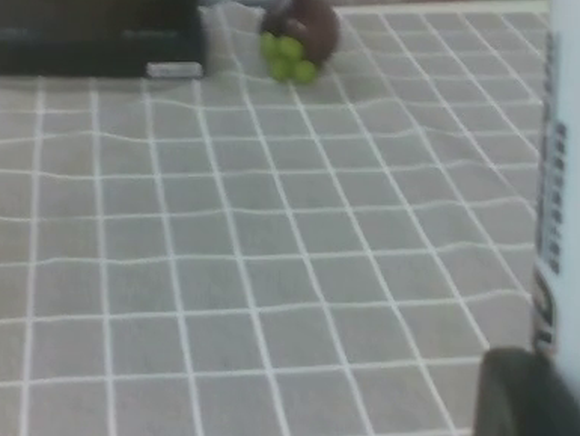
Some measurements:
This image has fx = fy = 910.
Input: How far into the scene is point (515, 297), counting from the camera?
Output: 19.7 in or so.
Input: Judging from the image, how far is point (196, 168) from point (166, 343)?
Output: About 6.7 in apart.
Input: Estimate how far from the lens point (166, 343) is.
Output: Maybe 17.2 in.
Input: Measure the straight-line distance from point (515, 297) to point (407, 355).
Output: I'd say 3.4 in.
Input: Compute the depth of point (228, 293) in camera coordinates.
Output: Maybe 18.7 in.
Input: closer to camera: point (118, 159) or point (187, 430)?
Output: Looks like point (187, 430).
